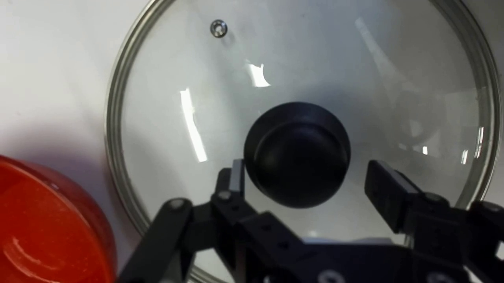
Q: If the arm reached for the image centre instead of the lid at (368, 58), which way would it be off from the lid, left or right?
A. right
B. left
A: B. left
Q: Splitting the image down the middle, would the left piece hold less or more of the lid than the right piece?
A. more
B. less
A: B. less
